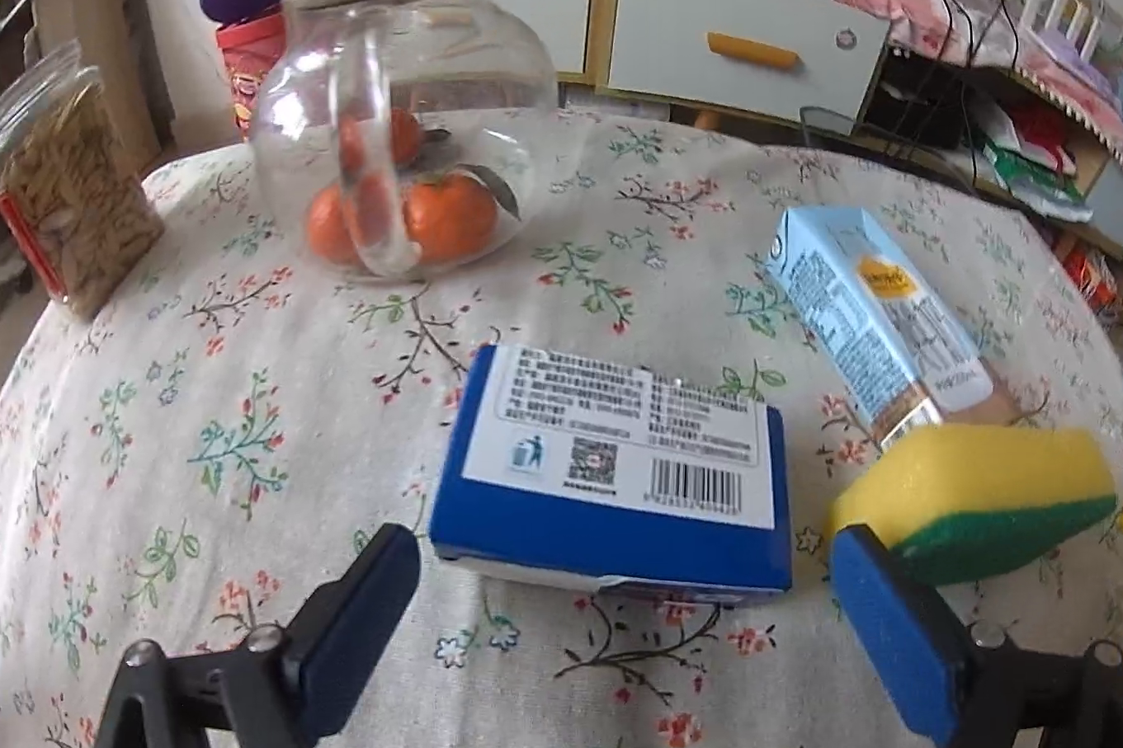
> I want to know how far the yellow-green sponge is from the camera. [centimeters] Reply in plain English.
Along the camera's viewing axis, the yellow-green sponge is 9.4 cm out.
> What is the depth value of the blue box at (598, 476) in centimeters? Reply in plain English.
In this image, the depth of the blue box at (598, 476) is roughly 12.0 cm.
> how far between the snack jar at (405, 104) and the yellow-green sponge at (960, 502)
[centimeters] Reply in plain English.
Measured in 3D, the distance from the snack jar at (405, 104) to the yellow-green sponge at (960, 502) is 18.4 cm.
